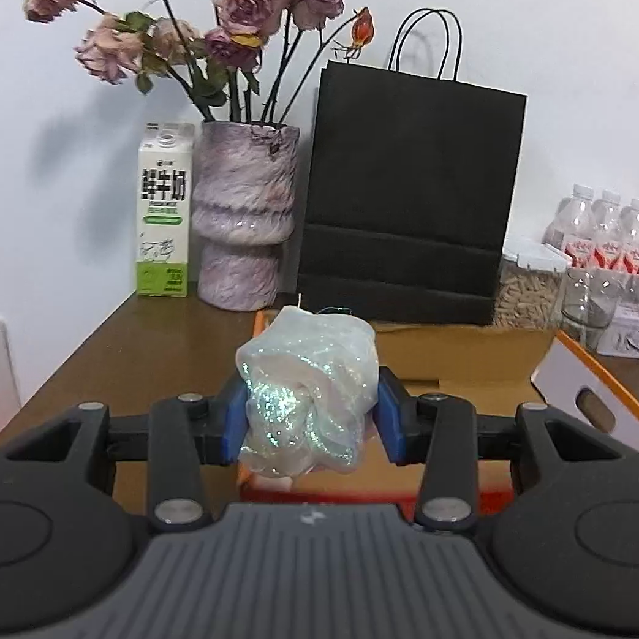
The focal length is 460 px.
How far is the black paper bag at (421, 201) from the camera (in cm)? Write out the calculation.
Real size ≈ 25.5 cm
Edges: (308, 183), (507, 215)
Size in the image = √((507 − 308)² + (215 − 183)²) = 202 px
Distance from the camera = focal length × real size ÷ size in the image = 460 × 25.5 ÷ 202 = 58.1 cm
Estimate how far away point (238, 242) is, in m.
0.562
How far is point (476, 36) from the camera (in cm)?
58.7
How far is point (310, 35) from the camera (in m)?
0.594
